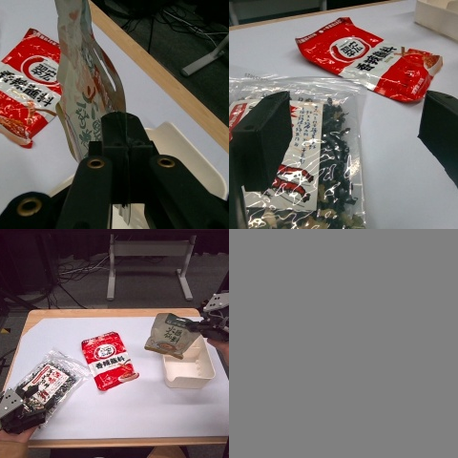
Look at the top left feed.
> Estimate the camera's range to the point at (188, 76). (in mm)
1545 mm, roughly.
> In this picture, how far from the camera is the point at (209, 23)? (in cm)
I'd say 195.9 cm.
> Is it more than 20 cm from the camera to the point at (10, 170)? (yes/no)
Yes
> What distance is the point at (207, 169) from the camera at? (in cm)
That's 28.7 cm.
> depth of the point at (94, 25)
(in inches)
About 20.4 in from the camera.
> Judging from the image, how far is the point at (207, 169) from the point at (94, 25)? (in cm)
About 41.6 cm apart.
